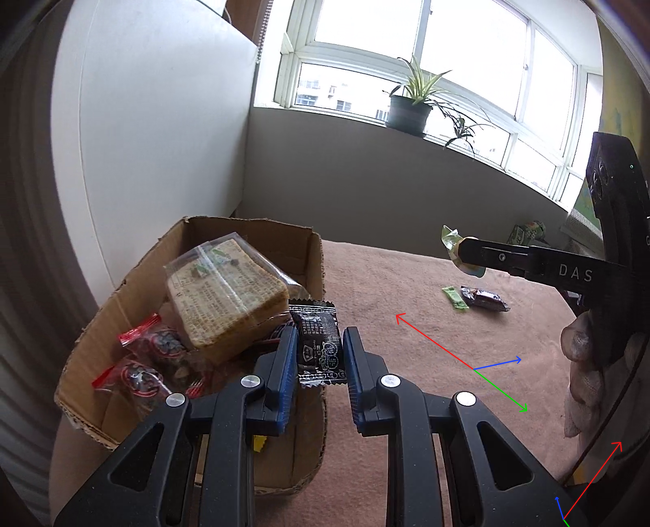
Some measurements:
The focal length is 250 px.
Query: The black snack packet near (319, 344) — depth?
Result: about 0.117 m
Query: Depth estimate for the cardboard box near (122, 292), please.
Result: about 0.161 m
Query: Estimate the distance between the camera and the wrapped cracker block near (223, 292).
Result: about 0.174 m
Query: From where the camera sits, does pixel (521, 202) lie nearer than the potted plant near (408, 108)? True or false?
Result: false
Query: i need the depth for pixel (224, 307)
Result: about 0.165 m
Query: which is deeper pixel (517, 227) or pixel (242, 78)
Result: pixel (517, 227)
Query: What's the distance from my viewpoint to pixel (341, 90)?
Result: about 1.207 m
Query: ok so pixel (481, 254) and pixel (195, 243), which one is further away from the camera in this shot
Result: pixel (195, 243)
